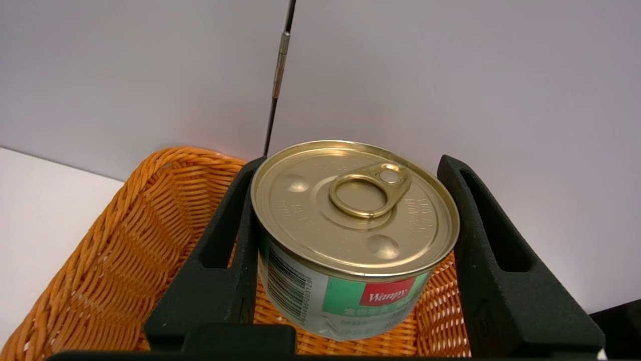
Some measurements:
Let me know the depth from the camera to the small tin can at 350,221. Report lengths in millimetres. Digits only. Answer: 91
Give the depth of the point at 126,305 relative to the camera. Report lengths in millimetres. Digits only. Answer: 230
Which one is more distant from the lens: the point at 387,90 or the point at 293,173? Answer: point at 387,90
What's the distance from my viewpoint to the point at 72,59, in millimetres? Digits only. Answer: 222
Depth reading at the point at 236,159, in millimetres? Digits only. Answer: 270
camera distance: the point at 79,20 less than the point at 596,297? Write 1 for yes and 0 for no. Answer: 1
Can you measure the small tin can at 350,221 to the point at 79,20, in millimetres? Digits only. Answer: 220
